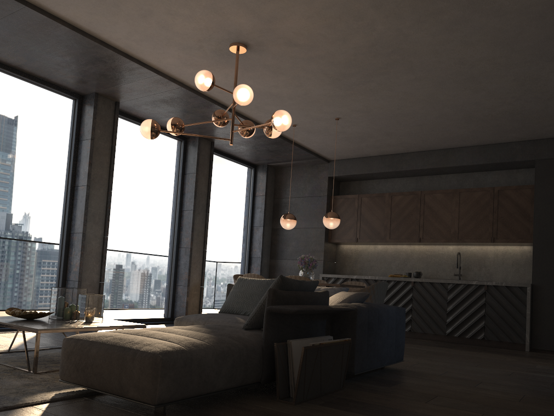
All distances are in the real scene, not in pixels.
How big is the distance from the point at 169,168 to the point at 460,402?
5.75 m

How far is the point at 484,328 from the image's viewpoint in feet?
23.0

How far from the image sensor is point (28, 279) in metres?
5.74

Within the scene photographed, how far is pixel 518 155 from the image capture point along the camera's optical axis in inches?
286

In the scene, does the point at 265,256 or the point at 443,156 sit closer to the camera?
the point at 443,156

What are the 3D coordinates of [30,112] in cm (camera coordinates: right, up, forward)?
(-294, 113, 591)

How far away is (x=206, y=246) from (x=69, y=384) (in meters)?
5.03

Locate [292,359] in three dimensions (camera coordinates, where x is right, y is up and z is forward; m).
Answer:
(0.10, -0.96, 3.01)

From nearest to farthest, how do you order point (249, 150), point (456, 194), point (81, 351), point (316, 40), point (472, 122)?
point (81, 351) → point (316, 40) → point (472, 122) → point (456, 194) → point (249, 150)

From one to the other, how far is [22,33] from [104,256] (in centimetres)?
270

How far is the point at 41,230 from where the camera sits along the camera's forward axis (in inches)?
233

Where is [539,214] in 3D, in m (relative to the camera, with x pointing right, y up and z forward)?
(3.76, -0.09, 6.94)

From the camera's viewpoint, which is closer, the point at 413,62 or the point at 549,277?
the point at 413,62

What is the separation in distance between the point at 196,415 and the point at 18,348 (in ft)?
8.61

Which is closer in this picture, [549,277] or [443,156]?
[549,277]

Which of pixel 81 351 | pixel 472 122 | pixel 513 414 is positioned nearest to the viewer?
pixel 81 351

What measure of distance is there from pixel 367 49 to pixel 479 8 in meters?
1.10

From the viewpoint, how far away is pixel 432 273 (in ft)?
26.7

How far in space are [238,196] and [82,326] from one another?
19.0ft

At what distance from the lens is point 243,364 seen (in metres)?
2.87

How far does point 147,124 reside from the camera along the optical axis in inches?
182

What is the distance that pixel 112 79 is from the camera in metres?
5.89

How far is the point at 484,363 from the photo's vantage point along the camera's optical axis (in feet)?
17.0
